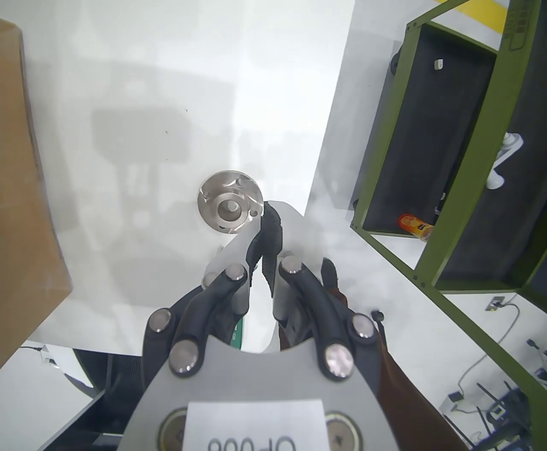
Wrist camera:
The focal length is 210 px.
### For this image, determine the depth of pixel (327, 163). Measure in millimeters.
That's 765 mm.

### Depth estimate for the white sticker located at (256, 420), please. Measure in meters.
I'd estimate 0.047 m.

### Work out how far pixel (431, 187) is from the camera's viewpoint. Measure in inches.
28.4 in.

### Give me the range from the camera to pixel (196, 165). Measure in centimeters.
About 16.8 cm.

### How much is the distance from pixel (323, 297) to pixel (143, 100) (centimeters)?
I'd say 17.6 cm.

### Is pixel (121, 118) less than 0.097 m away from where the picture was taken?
no

